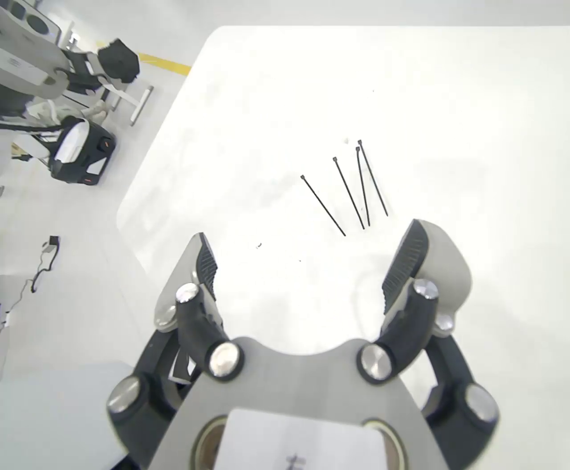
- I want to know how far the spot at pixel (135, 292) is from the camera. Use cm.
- ~163.8 centimeters
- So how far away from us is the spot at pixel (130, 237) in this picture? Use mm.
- ~479 millimeters
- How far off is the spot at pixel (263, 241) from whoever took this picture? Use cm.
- ~31.5 centimeters
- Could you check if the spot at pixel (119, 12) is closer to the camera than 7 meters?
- Yes
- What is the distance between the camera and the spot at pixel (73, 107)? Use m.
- ~2.443 meters
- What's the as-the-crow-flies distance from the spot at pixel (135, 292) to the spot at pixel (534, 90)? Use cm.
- ~228.1 centimeters
